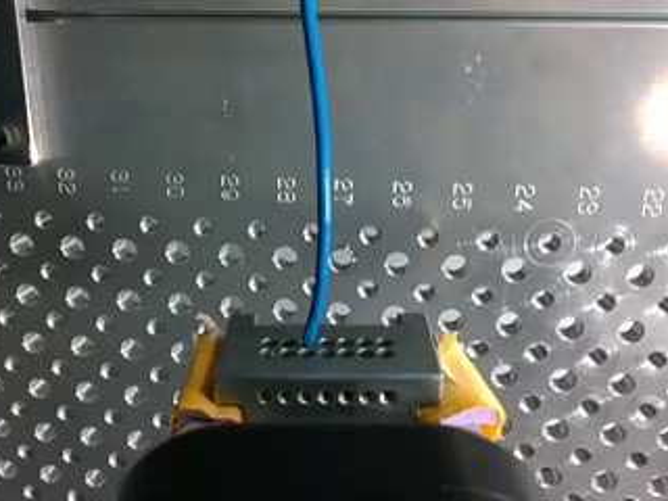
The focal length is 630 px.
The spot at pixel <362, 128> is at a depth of 21.0 cm.
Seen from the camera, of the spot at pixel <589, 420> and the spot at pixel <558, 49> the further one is the spot at pixel <589, 420>.
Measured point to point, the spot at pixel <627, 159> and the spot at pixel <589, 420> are 9.4 cm apart.
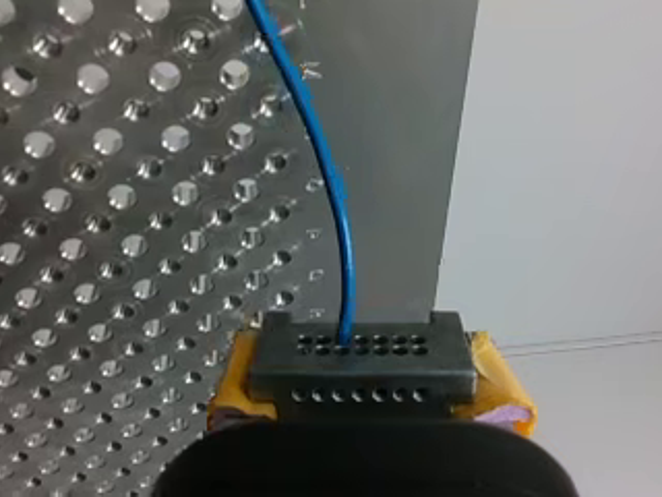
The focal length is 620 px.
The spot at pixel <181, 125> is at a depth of 19.4 cm.
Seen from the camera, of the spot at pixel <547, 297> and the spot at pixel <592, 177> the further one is the spot at pixel <547, 297>.
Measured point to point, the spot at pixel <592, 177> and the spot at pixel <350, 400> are 101.7 cm apart.
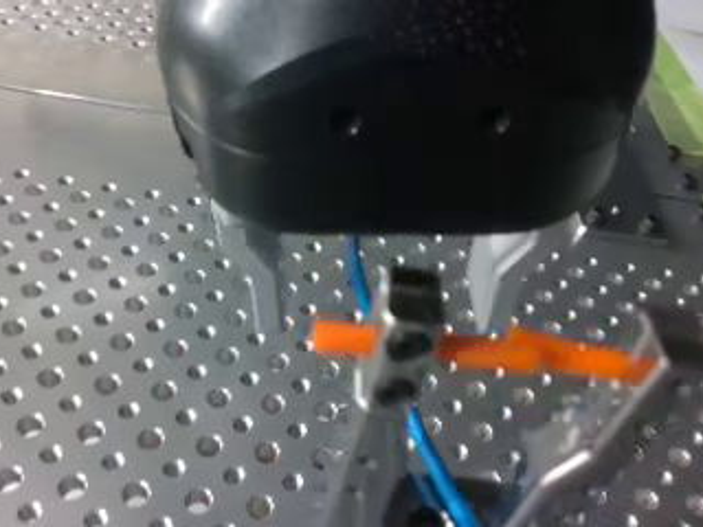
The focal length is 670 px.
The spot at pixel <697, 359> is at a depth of 6.3 cm.
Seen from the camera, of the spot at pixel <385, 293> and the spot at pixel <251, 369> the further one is the spot at pixel <251, 369>.
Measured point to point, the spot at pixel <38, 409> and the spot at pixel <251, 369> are 7.6 cm apart.
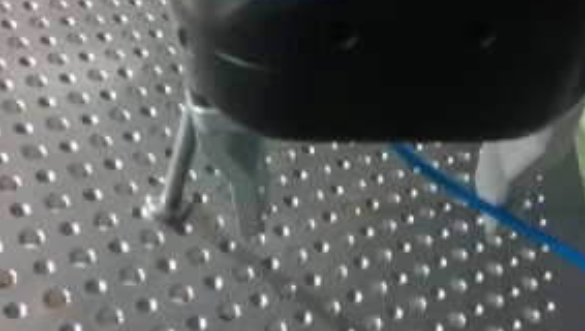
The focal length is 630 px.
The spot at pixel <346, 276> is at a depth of 28.2 cm.
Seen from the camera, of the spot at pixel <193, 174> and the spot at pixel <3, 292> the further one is the spot at pixel <193, 174>.
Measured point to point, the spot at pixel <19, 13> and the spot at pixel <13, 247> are 14.4 cm apart.
